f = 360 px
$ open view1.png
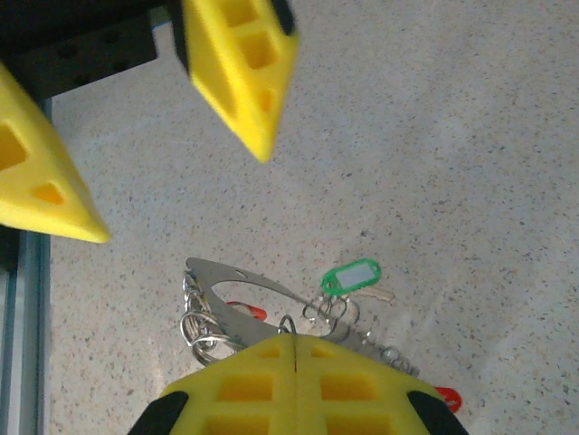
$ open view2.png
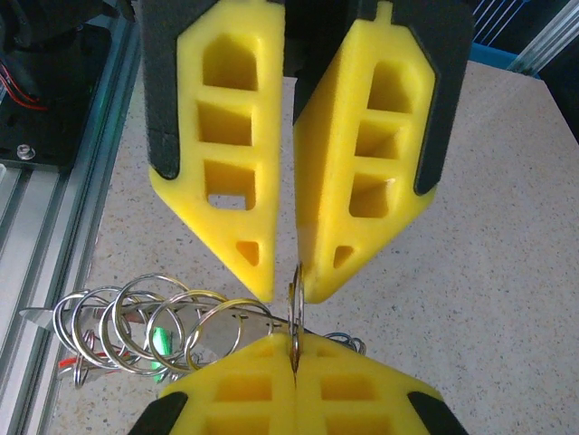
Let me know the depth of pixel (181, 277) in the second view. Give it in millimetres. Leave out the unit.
308

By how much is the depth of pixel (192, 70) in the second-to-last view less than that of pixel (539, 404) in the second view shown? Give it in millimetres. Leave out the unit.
206

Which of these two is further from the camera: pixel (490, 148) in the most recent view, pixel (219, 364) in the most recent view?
pixel (490, 148) in the most recent view

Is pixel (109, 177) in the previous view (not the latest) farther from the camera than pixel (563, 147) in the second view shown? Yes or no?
No

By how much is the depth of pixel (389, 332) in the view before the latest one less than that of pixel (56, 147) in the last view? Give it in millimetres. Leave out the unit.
63

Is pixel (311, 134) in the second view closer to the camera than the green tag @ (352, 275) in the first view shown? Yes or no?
Yes

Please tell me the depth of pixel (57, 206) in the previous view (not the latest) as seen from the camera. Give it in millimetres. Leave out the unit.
88

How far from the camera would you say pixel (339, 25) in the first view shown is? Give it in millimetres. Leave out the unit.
463

